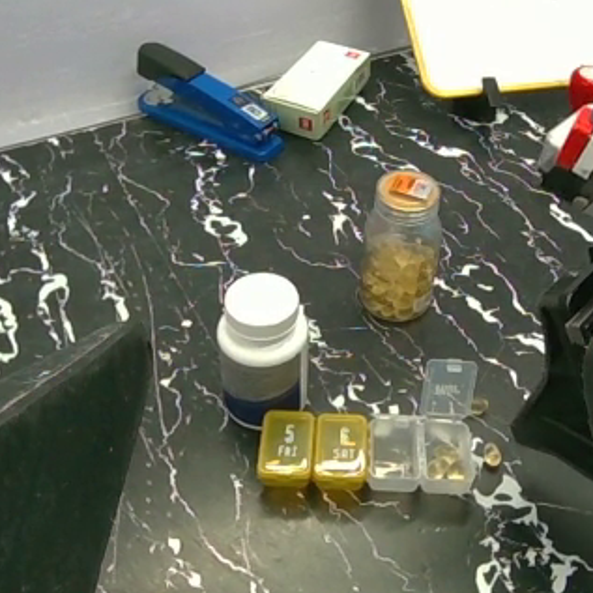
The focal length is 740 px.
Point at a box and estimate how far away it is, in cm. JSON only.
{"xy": [317, 88], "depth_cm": 65.2}
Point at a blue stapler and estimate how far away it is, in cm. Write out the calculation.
Position in the image: (188, 98)
Edges: (138, 72), (284, 144)
Size in the image = sqrt((284 - 138)**2 + (144 - 72)**2) = 163 px
Actual size ~ 14.7 cm
Distance = focal length * actual size / size in the image = 740 * 14.7 / 163 = 66.7 cm
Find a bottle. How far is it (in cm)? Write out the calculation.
Position in the image: (262, 335)
Edges: (221, 351), (307, 351)
Size in the image = 307 - 221 = 86 px
Actual size ~ 4.6 cm
Distance = focal length * actual size / size in the image = 740 * 4.6 / 86 = 39.6 cm
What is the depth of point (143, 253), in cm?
53.2
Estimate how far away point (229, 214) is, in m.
0.570
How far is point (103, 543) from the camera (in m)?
0.129
